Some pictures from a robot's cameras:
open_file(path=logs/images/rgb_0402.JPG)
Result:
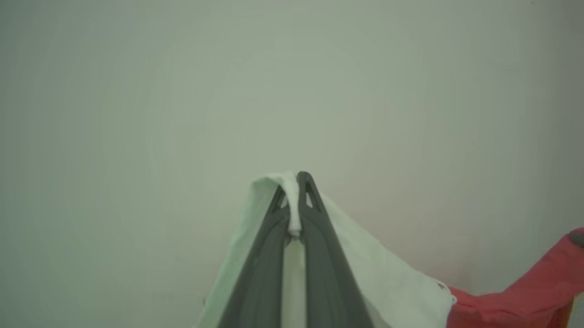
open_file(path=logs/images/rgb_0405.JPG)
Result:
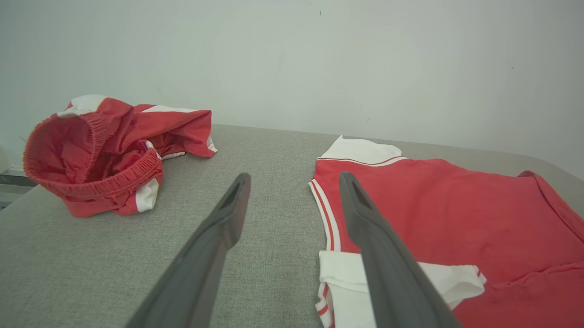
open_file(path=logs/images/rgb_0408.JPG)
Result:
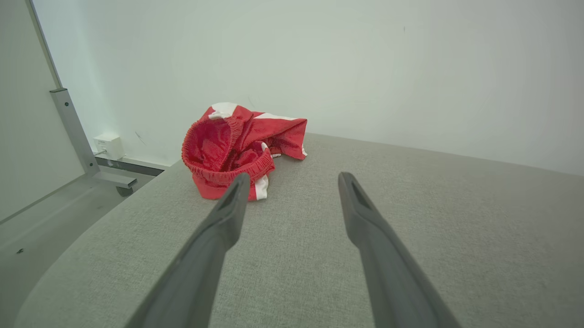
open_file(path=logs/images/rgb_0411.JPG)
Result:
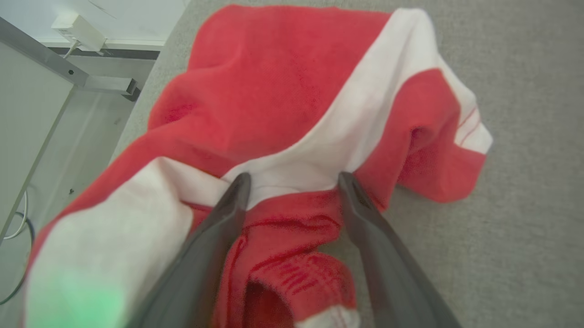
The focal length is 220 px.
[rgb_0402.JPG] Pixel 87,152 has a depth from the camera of 0.15 meters.
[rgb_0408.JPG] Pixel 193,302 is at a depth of 0.06 meters.
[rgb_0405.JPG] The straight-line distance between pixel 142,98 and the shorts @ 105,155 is 0.45 meters.
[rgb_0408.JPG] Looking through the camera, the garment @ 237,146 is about 0.30 meters away.
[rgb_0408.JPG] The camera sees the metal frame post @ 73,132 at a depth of 0.70 meters.
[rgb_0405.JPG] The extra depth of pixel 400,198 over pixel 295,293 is 0.09 meters.
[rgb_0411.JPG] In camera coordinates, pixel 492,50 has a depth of 0.11 meters.
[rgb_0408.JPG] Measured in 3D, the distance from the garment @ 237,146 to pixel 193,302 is 0.26 meters.
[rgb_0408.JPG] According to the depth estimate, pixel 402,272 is 0.06 meters from the camera.
